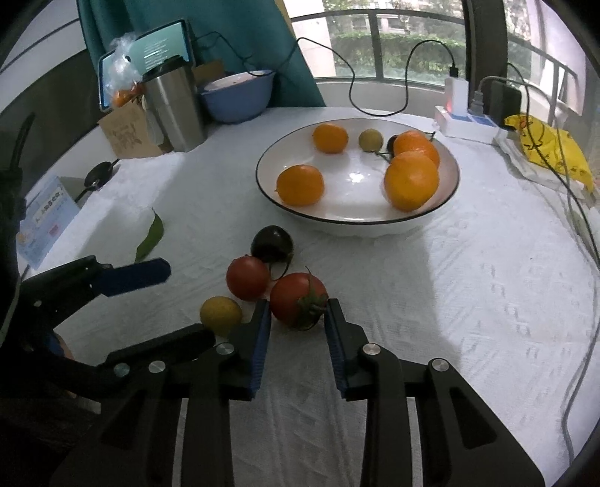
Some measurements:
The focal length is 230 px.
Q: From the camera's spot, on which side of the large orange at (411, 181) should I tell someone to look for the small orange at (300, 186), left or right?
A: left
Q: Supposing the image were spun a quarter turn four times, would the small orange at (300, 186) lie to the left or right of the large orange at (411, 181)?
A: left
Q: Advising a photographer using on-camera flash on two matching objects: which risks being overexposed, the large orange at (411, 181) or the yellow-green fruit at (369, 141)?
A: the large orange
